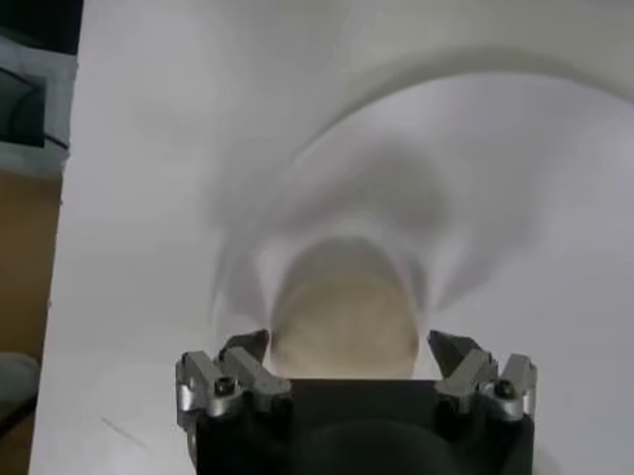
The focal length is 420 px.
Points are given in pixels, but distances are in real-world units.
[INFO] point-to-point distance the point at (56, 93)–the point at (313, 71): 68.3 centimetres
[INFO] point-to-point distance the point at (39, 127)–the point at (288, 270): 74.1 centimetres
[INFO] point-to-point distance the point at (138, 363)–the point at (47, 372): 5.5 centimetres
[INFO] the point at (138, 363) observed depth: 25.3 centimetres
[INFO] the point at (56, 93) z-depth: 74.0 centimetres
